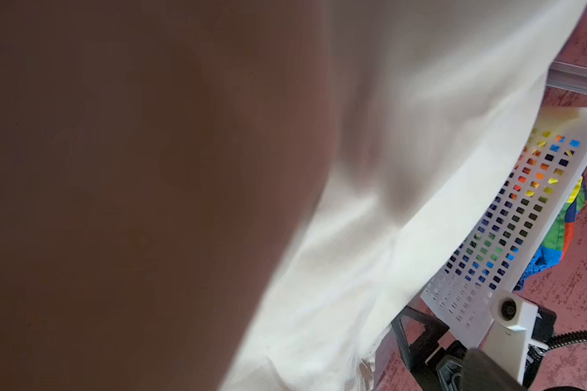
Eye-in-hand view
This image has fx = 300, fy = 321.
Measure the gap from the fingertips to the white perforated plastic basket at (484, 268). Use cm. Tell me briefly.
About 37.3 centimetres.
